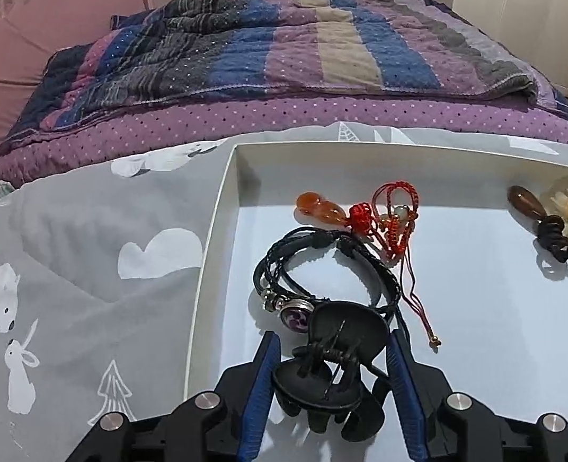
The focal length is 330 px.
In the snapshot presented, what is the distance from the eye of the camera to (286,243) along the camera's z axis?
18.0cm

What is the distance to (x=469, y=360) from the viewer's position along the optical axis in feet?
0.455

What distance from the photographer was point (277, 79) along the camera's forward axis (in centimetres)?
83.3

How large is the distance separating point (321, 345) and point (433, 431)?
56 mm

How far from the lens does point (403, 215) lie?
0.606 feet

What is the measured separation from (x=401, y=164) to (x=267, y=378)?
161 mm

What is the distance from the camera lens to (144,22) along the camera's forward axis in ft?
4.325

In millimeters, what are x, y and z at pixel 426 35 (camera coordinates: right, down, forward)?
(525, -793, 1044)

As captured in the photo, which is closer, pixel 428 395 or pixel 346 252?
pixel 428 395

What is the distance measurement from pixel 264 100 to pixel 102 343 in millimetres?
789

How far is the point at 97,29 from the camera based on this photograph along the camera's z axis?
1502 millimetres

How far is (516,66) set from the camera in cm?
75.3

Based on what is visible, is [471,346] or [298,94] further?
[298,94]

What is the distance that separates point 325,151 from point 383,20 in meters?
1.381

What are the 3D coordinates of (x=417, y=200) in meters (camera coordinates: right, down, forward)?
(0.081, -0.020, 0.187)

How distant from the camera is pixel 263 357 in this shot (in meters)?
0.100

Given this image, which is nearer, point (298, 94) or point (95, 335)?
point (95, 335)
